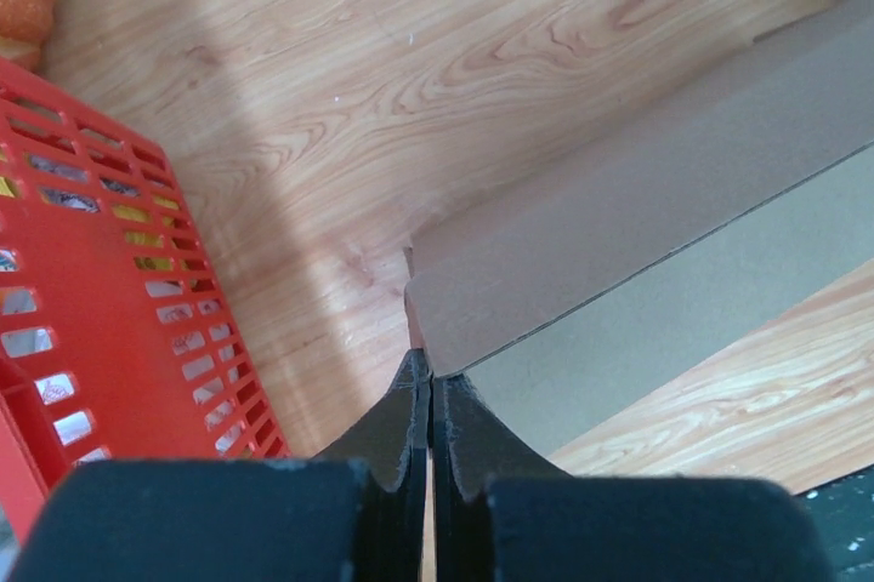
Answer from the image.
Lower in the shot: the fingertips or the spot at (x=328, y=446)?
the spot at (x=328, y=446)

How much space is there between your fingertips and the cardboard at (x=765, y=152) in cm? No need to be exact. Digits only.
12

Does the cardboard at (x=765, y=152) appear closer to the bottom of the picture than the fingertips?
no

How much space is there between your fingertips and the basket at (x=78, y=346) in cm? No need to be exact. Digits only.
15

